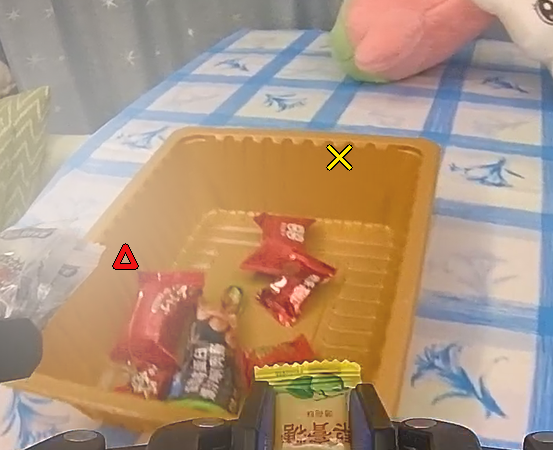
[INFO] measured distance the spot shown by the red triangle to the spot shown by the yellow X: 6.9 inches
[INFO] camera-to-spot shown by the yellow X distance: 17.5 inches
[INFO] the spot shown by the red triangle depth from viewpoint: 15.5 inches
